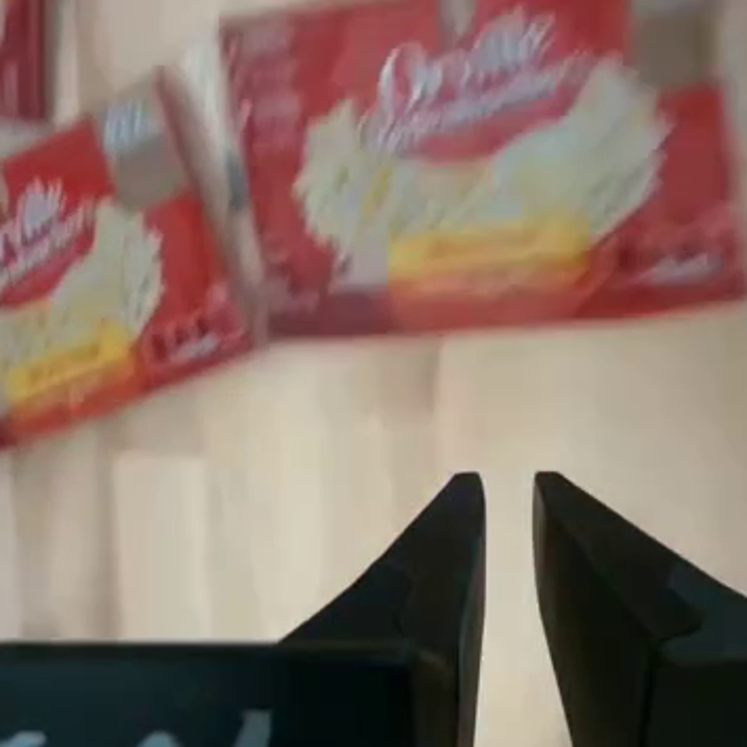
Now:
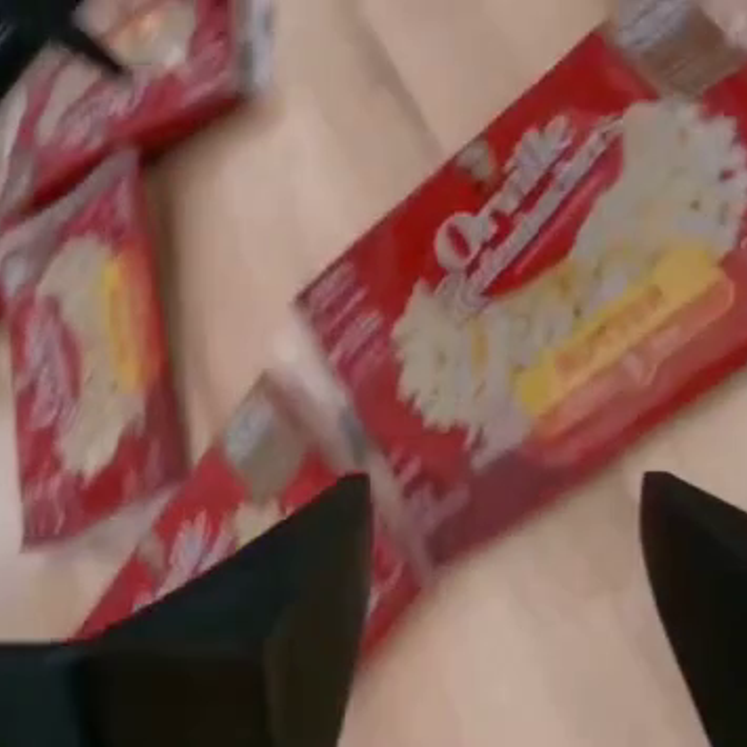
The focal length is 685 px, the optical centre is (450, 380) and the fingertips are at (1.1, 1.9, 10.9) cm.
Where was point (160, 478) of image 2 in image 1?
[13, 110]
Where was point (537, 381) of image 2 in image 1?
[410, 248]
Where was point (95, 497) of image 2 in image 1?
out of view
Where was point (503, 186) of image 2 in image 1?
[468, 50]
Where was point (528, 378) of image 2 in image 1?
[405, 241]
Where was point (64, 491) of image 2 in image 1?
out of view
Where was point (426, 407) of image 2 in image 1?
[311, 211]
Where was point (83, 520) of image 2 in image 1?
out of view
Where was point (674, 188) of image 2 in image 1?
[594, 160]
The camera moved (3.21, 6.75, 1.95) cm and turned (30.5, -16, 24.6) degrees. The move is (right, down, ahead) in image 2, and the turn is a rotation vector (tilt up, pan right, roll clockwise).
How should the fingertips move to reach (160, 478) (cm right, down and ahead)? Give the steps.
Same point in image 1: (13, 110)
Lens distortion: small
Corrected for the turn = (13, 110) rotated by (-30.5, 16, -24.6) degrees = (256, 632)
Shift in y = 632 - 478 = 154 px
Pixels from centre = 632 - 380 = 252 px
Depth = (focal length × move down - pixels from centre × move ahead) / shift = (685 × 6.75 - 252 × 1.95) / 154 = (4623.75 - 491.4) / 154 = 4132.35 / 154 = 26.8 cm
Right of the camera = (x - centre x) × depth / focal length = (160 - 450) × 26.8 / 685 = -11.3 cm
Down from the camera = (y - centre y) × depth / focal length = (478 - 380) × 26.8 / 685 = 3.8 cm
Offset = (right, down, depth) - fingertips = (-11.3, 3.8, 26.8) - (1.1, 1.9, 10.9) = (-12.4, 1.9, 15.9) cm
Between the fingers? no
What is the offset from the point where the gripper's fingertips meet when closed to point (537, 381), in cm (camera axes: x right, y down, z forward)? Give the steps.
Same point in image 1: (410, 248)
Lens distortion: small
Corrected for the turn = (410, 248) rotated by (-30.5, 16, -24.6) degrees = (633, 602)
Shift in y = 602 - 381 = 221 px
Pixels from centre = 602 - 380 = 222 px
Depth = (focal length × move down - pixels from centre × move ahead) / shift = (685 × 6.75 - 222 × 1.95) / 221 = (4623.75 - 432.9) / 221 = 4190.85 / 221 = 19.0 cm
Right of the camera = (x - centre x) × depth / focal length = (537 - 450) × 19.0 / 685 = 2.4 cm
Down from the camera = (y - centre y) × depth / focal length = (381 - 380) × 19.0 / 685 = 0.0 cm
Offset = (right, down, depth) - fingertips = (2.4, 0.0, 19.0) - (1.1, 1.9, 10.9) = (1.3, -1.9, 8.1) cm
Between the fingers? no
